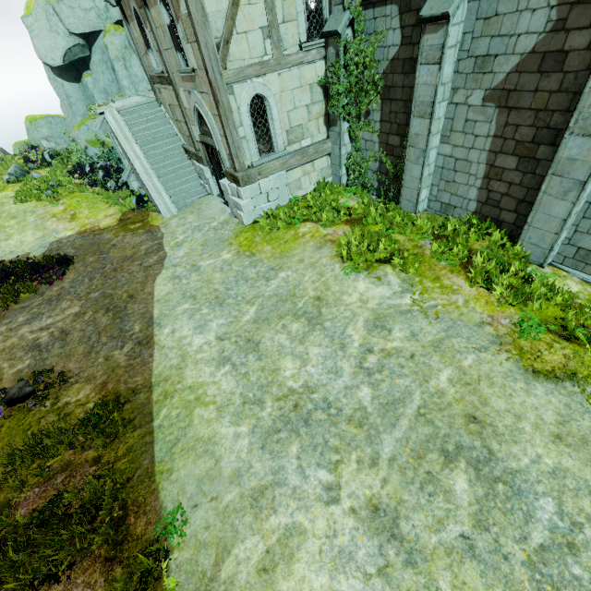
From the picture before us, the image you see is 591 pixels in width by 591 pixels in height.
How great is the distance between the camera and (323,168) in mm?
11852

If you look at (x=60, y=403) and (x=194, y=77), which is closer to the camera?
(x=60, y=403)

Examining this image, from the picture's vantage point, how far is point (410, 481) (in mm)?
4301

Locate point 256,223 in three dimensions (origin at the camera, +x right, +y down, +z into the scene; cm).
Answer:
(-149, -275, 1122)

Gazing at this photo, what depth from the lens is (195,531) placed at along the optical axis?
4523mm

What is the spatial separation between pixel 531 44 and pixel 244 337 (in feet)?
28.5

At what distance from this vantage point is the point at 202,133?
11.5 m

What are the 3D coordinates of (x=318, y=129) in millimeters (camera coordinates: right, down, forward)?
(851, -6232, 11109)

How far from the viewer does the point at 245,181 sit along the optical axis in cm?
1017

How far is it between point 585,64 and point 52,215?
20.0 meters

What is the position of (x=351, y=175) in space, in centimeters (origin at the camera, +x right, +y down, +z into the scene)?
(217, -464, 1146)

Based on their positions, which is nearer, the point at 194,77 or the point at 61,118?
the point at 194,77

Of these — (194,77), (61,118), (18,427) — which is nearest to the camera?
(18,427)

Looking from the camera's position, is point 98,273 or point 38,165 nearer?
point 98,273

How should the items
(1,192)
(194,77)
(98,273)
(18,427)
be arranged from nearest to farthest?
(18,427) → (194,77) → (98,273) → (1,192)

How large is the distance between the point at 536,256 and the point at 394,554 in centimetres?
700

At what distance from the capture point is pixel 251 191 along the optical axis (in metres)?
10.4

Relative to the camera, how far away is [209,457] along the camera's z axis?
17.4ft

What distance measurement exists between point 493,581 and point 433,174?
9.06 meters

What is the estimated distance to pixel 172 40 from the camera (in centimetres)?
948

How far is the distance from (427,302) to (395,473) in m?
3.65

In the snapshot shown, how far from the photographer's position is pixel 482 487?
405cm

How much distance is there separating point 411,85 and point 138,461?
37.1ft
